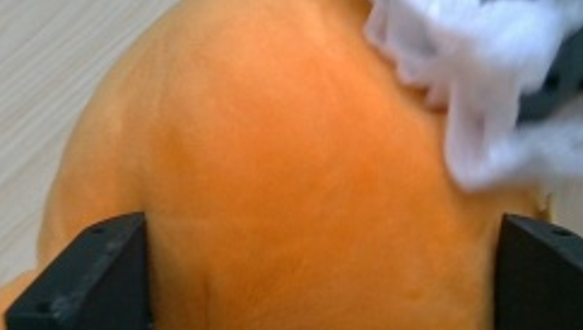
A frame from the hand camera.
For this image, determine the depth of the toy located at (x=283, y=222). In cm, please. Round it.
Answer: 8 centimetres
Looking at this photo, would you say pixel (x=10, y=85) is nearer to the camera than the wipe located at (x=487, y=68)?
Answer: no
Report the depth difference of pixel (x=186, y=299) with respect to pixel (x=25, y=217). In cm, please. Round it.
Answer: -11 centimetres
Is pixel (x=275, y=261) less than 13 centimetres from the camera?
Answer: yes
